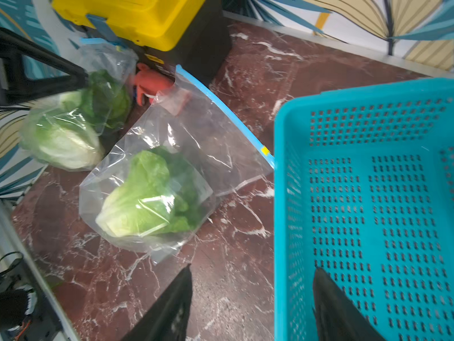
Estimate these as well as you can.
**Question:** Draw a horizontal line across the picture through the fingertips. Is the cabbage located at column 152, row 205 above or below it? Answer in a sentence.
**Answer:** The cabbage located at column 152, row 205 appears above the fingertips in the picture.

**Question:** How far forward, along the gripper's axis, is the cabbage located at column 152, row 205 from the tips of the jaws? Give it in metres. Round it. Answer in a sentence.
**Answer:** In the pointing direction, the distance still to close between the jaws and the cabbage located at column 152, row 205 is 0.16 m.

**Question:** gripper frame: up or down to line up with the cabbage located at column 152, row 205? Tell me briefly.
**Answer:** The gripper should go down.

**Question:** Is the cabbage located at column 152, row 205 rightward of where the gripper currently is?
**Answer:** Nope.

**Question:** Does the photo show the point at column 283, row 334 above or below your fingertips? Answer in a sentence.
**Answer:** In the photo, the point at column 283, row 334 is below the fingertips.

